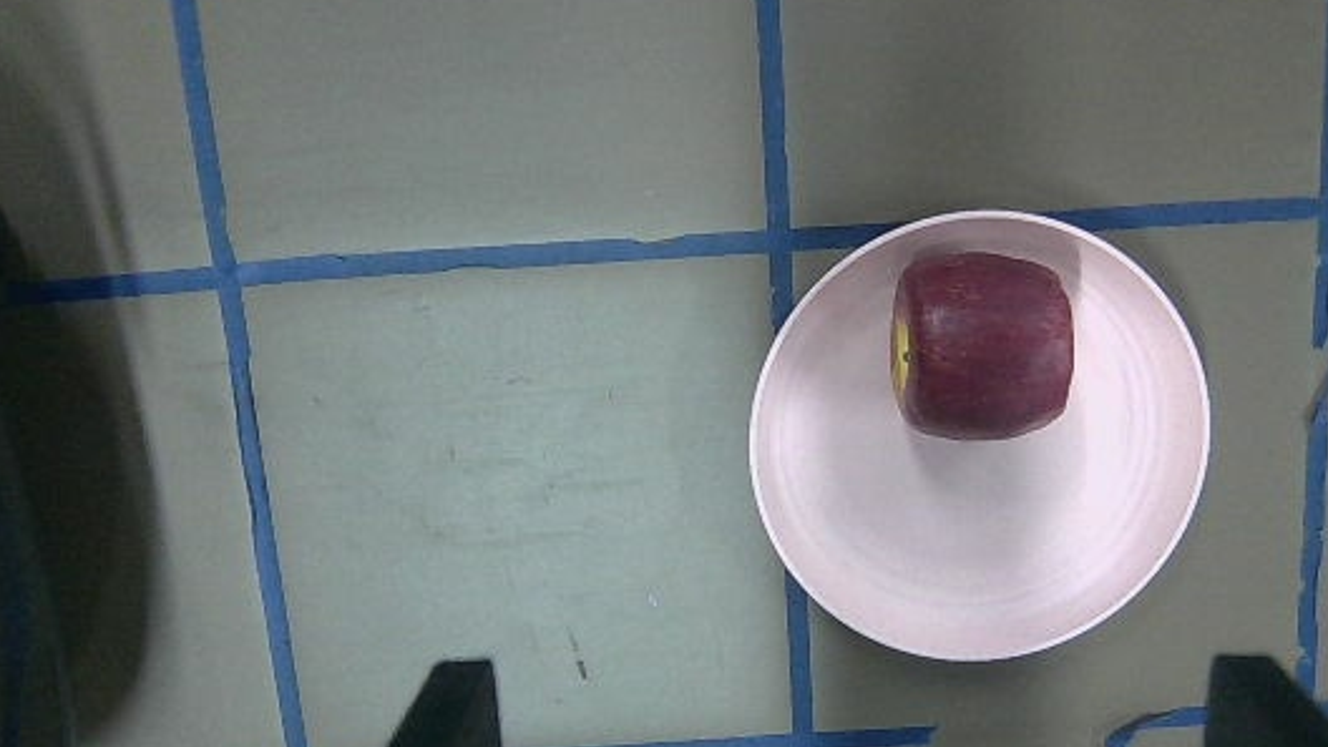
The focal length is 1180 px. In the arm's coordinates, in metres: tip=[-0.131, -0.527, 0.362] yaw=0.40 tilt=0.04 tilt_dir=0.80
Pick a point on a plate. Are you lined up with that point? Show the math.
Plate: at (954, 549)
Going straight down, the gripper lands at: (779, 342)
Gap right in the picture ≈ 0.079 m
Gap up in the picture ≈ -0.101 m
Picture right, in the arm's axes = (cos(yaw), sin(yaw)) = (cos(0.40), sin(0.40)) = (0.921, 0.389)
Picture up, in the arm's axes = (-sin(yaw), cos(yaw)) = (-0.389, 0.921)
Move = gap right × picture right + gap up × picture up = 0.079 × (0.921, 0.389) + (-0.101) × (-0.389, 0.921) = (0.112, -0.062) m
New position = tip + move = (-0.131, -0.527) + (0.112, -0.062) = (-0.019, -0.589) m
Distance to move = √(0.112² + (-0.062)²) = 0.128 m
Lined up (within 0.02 m)? 0.128 ≥ 0.02, so no
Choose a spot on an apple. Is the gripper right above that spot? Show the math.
Apple: at (982, 323)
Going straight down, the gripper lands at: (779, 342)
Gap right in the picture ≈ 0.075 m
Gap up in the picture ≈ 0.012 m
Picture right, in the arm's axes = (cos(yaw), sin(yaw)) = (cos(0.40), sin(0.40)) = (0.921, 0.389)
Picture up, in the arm's axes = (-sin(yaw), cos(yaw)) = (-0.389, 0.921)
Move = gap right × picture right + gap up × picture up = 0.075 × (0.921, 0.389) + 0.012 × (-0.389, 0.921) = (0.064, 0.040) m
New position = tip + move = (-0.131, -0.527) + (0.064, 0.040) = (-0.067, -0.487) m
Distance to move = √(0.064² + 0.040²) = 0.075 m
Lined up (within 0.02 m)? 0.075 ≥ 0.02, so no
